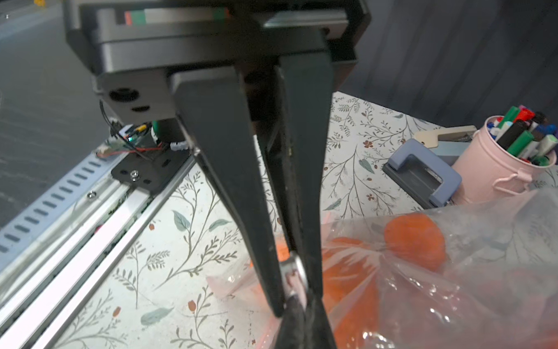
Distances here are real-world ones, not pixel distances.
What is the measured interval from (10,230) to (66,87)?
0.256 meters

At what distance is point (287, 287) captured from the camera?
0.341 ft

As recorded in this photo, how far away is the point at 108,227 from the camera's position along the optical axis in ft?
1.169

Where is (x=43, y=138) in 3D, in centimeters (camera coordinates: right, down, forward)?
(-32.8, -4.9, 42.5)

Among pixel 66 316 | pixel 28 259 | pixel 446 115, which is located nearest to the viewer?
pixel 66 316

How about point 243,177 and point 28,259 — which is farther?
point 28,259

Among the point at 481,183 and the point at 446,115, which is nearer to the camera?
the point at 481,183

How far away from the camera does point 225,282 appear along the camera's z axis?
12.80 inches

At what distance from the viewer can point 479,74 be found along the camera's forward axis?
48.0 cm

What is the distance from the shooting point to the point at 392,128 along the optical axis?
51.5 cm

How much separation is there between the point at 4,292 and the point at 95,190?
4.74 inches

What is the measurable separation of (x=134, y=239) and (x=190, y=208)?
0.068m

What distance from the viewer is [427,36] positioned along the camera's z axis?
1.564 feet

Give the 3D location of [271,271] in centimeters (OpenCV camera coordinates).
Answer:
(-0.2, 3.1, 10.0)

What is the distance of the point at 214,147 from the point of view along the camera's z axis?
8.9 cm

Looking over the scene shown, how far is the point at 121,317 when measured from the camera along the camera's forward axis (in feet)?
0.986

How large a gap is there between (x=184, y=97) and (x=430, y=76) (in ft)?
1.890

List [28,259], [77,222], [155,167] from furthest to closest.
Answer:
[155,167]
[77,222]
[28,259]

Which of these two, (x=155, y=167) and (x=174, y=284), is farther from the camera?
(x=155, y=167)

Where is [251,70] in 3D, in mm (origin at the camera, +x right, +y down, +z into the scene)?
(-9, -33, 94)

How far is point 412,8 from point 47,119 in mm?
620

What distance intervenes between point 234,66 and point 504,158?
1.327 ft

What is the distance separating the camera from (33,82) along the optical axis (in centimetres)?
49.6
